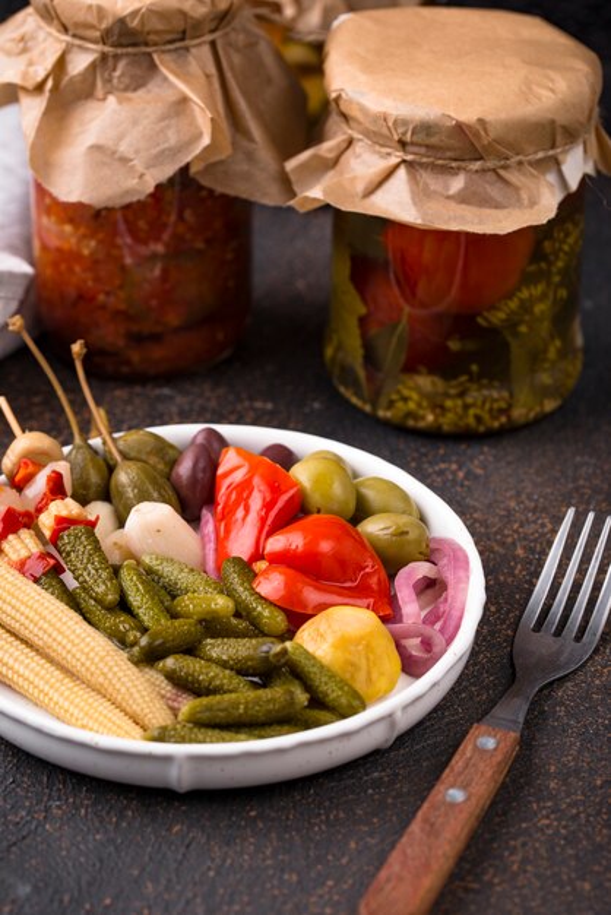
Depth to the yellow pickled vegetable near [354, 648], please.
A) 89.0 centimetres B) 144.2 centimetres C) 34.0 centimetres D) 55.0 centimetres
D) 55.0 centimetres
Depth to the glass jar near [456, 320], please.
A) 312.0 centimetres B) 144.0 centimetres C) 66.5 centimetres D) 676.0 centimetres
C) 66.5 centimetres
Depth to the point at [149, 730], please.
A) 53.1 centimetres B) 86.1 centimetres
A) 53.1 centimetres
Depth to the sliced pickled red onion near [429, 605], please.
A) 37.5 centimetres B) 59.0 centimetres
B) 59.0 centimetres
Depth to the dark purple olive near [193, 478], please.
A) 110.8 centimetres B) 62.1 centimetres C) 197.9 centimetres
B) 62.1 centimetres
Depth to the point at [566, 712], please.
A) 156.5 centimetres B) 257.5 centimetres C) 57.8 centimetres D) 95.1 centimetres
C) 57.8 centimetres
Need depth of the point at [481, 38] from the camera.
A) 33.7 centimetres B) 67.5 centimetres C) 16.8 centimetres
B) 67.5 centimetres
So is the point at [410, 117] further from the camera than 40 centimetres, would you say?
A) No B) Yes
B) Yes
